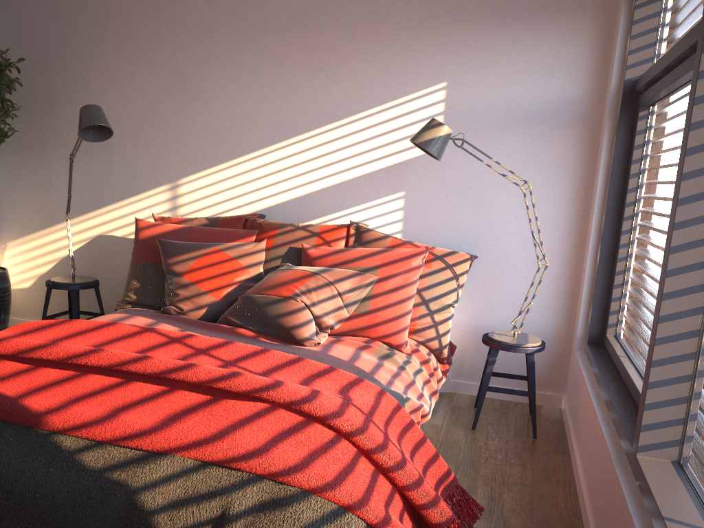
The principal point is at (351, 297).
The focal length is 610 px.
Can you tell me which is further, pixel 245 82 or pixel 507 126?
pixel 245 82

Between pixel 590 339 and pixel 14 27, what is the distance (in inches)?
170

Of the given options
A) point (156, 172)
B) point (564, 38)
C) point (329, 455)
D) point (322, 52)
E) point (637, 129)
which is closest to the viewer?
point (329, 455)

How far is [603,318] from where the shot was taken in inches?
130

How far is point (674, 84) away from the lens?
7.89 ft

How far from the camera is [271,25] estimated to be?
12.3ft

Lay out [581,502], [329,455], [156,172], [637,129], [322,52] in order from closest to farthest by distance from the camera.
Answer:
[329,455] → [581,502] → [637,129] → [322,52] → [156,172]

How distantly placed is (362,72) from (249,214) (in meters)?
1.11

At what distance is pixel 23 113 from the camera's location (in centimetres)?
433

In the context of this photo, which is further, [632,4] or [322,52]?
[322,52]

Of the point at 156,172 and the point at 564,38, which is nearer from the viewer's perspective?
the point at 564,38

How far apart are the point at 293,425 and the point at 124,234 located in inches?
114

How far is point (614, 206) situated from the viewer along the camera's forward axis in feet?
10.5

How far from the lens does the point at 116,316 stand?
3007mm

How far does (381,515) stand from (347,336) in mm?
1461

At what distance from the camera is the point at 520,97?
3452 millimetres

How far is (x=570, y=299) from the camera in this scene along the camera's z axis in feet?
11.7

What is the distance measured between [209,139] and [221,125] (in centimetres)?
13

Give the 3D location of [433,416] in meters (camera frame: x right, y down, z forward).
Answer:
(0.46, 0.67, 3.42)

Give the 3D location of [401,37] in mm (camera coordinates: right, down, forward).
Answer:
(292, -1523, 3566)

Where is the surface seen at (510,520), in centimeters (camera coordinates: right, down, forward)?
(63, 88, 240)

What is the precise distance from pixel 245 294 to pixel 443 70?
5.74 ft

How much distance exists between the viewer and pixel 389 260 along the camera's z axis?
3207 mm
